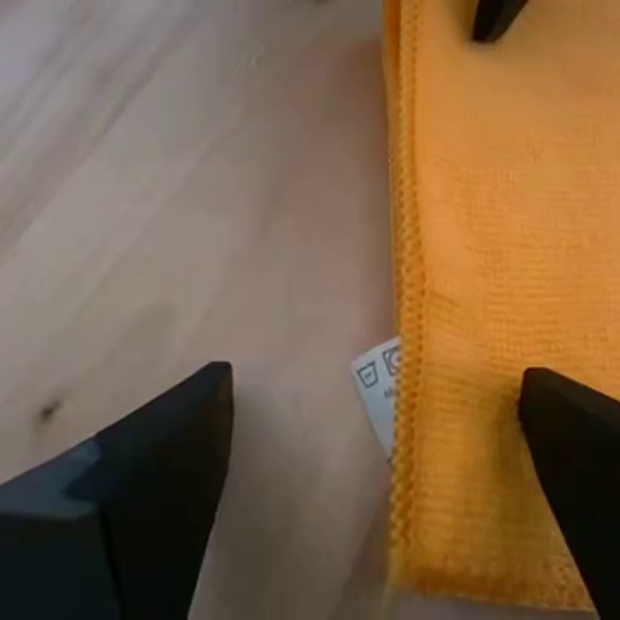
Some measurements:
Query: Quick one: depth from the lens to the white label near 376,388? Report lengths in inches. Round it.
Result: 4 inches.
